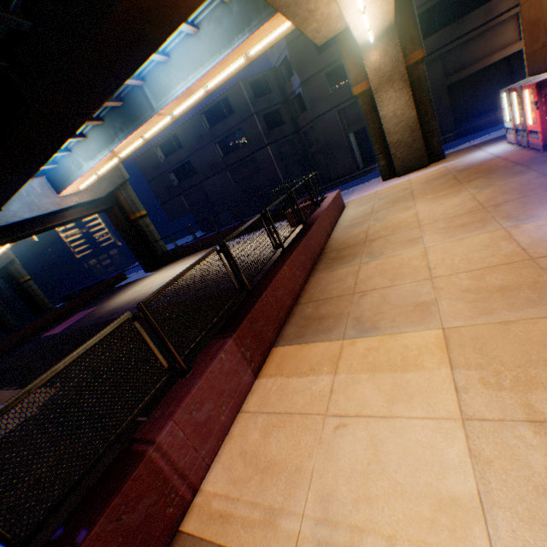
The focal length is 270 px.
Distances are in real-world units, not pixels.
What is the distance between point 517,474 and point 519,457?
156 mm

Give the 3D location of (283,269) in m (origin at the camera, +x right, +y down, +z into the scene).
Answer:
(0.24, -0.09, 6.68)

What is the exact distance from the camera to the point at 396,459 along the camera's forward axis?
278 centimetres

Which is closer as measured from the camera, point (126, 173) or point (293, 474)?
point (293, 474)

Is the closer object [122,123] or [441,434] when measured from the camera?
[441,434]

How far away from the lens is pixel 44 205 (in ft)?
56.6

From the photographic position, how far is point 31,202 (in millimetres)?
16688

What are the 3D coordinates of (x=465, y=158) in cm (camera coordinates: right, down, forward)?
(845, -506, 1204)

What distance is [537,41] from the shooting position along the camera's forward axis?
8977mm

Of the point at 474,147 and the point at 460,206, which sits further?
the point at 474,147

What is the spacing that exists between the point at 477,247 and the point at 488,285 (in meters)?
1.45

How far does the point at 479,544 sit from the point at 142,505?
3040 millimetres

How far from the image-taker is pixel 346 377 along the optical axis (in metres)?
4.00

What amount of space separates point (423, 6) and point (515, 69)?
27.0 feet

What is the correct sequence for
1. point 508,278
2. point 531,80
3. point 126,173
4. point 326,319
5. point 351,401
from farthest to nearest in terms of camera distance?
point 126,173
point 531,80
point 326,319
point 508,278
point 351,401

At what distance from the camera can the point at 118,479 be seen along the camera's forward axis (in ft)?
9.37

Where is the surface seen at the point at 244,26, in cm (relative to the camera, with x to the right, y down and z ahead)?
(-108, -907, 1006)

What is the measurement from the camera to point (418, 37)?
39.3ft

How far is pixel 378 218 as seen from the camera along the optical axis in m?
9.93

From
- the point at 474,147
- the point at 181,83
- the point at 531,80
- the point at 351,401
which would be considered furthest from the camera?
the point at 474,147

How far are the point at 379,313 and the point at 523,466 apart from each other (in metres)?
2.85

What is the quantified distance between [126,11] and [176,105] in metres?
6.95

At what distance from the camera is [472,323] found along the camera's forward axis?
3877 millimetres
